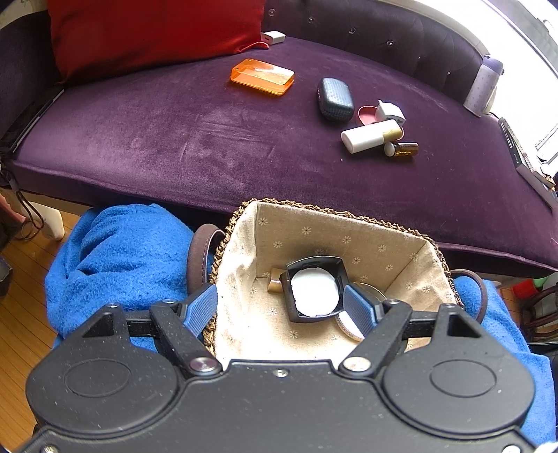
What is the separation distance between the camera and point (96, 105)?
10.79 inches

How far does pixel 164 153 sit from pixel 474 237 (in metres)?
0.42

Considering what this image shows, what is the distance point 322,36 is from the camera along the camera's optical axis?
1.629 ft

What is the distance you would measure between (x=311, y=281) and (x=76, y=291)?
22.0cm

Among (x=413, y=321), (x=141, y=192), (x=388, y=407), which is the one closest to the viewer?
(x=388, y=407)

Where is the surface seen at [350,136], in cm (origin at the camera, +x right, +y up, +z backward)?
(8.3, 11.1, -29.6)

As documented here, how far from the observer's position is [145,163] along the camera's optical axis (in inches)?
9.89

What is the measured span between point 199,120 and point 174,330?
278 mm

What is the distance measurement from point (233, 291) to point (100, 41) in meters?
0.41

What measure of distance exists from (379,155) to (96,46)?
0.46 metres

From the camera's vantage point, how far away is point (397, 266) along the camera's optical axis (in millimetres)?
292

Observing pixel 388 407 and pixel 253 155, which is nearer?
pixel 388 407

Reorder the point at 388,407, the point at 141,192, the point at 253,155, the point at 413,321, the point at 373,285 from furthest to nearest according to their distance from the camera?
the point at 373,285 > the point at 253,155 > the point at 141,192 > the point at 413,321 > the point at 388,407

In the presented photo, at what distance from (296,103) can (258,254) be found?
0.22 m

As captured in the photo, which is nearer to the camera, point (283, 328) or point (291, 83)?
point (283, 328)

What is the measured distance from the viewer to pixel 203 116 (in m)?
0.29

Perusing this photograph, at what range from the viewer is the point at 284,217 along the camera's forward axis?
10.09 inches

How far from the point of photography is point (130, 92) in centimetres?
29.6

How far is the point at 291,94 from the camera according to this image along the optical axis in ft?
1.14

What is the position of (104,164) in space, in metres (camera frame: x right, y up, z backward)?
(-0.203, 0.072, -0.241)

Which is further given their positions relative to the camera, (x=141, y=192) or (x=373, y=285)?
(x=373, y=285)

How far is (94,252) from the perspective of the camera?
0.551 ft

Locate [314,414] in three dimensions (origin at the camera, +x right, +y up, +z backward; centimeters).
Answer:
(0.7, -3.9, -4.4)
